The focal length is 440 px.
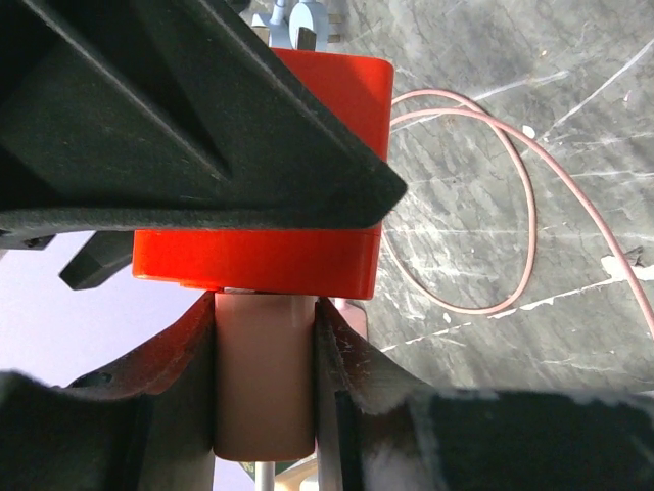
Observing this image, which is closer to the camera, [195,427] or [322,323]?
[195,427]

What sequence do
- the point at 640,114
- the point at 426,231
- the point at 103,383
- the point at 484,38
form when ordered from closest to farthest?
the point at 103,383, the point at 640,114, the point at 484,38, the point at 426,231

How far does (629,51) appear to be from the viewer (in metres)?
0.20

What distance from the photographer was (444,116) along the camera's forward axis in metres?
0.29

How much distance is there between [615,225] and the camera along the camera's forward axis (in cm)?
21.5

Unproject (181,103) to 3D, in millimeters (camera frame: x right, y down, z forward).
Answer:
(-29, -28, 85)

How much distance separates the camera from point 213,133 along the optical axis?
86 millimetres

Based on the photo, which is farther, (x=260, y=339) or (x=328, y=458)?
(x=260, y=339)

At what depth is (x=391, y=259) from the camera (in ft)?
1.20

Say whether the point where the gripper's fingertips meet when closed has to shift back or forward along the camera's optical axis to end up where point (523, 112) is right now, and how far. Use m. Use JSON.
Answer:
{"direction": "forward", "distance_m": 0.092}

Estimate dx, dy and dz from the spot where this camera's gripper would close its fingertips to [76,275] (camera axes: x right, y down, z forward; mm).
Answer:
(-85, -6, 25)

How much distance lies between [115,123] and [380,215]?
5.7 cm

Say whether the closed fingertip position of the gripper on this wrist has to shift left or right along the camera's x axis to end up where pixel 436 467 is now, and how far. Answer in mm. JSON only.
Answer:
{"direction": "right", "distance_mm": 26}

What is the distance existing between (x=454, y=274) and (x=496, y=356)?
0.06 m

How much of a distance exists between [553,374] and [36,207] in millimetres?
272

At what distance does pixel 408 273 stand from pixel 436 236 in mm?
48

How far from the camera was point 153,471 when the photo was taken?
0.205ft

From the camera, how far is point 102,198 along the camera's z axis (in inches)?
3.38

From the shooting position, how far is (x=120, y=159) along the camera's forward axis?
0.09 metres

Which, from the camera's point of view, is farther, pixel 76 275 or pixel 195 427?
pixel 76 275

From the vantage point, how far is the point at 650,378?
218mm

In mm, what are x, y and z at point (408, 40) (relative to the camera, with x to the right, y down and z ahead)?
(53, -135, 295)

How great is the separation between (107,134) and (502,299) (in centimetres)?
25.4

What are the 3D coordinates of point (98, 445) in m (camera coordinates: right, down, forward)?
(-0.027, 0.024, 0.049)

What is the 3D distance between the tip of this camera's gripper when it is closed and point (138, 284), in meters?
0.60

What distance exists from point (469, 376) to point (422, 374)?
2.06 inches

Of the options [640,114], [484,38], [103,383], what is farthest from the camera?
[484,38]
